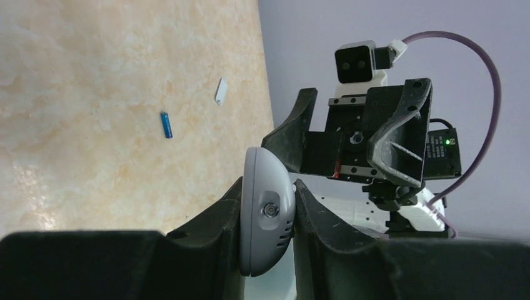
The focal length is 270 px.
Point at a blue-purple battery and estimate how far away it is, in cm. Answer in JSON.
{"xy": [164, 115], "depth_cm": 43.6}
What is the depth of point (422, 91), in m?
0.237
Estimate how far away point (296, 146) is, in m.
0.284
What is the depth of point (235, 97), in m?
0.657
